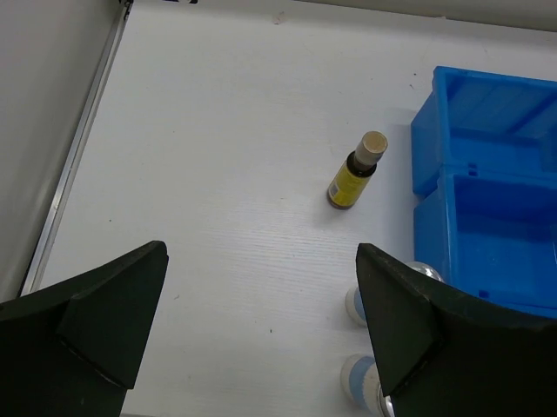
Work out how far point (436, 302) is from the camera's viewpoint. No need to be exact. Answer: Roughly 81 mm.
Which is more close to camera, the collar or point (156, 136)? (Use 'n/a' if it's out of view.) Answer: n/a
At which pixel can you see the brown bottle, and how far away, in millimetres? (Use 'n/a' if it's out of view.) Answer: (356, 169), 399 mm
